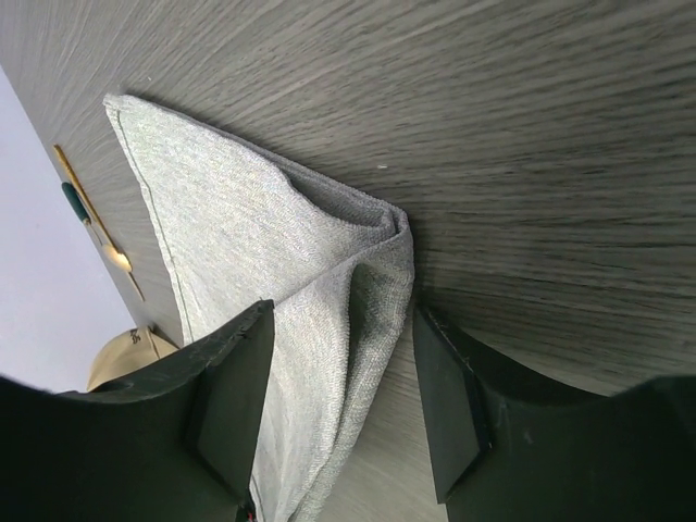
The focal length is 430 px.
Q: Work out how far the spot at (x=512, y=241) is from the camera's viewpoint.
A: Depth: 11.2cm.
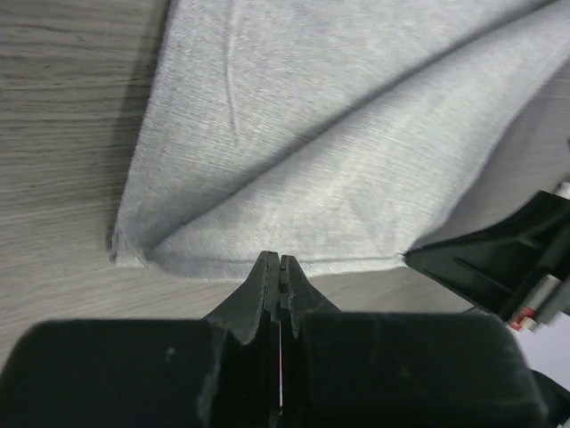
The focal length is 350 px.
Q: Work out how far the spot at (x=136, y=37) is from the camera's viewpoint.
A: Depth: 12.2cm.
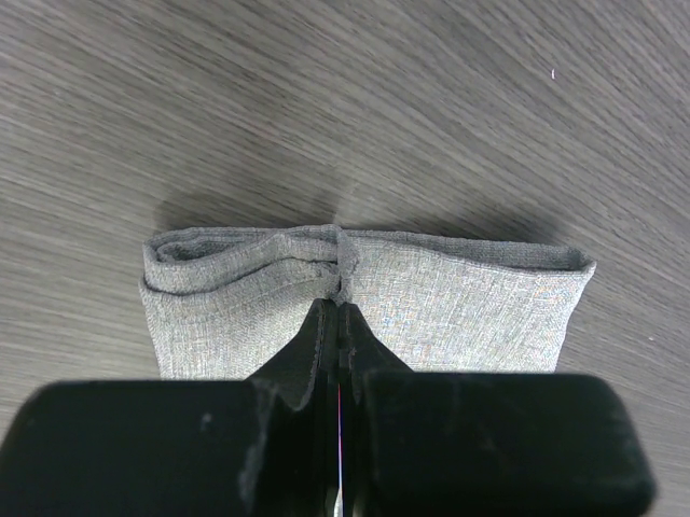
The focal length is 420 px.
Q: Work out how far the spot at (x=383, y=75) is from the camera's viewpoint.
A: Depth: 12.8cm.
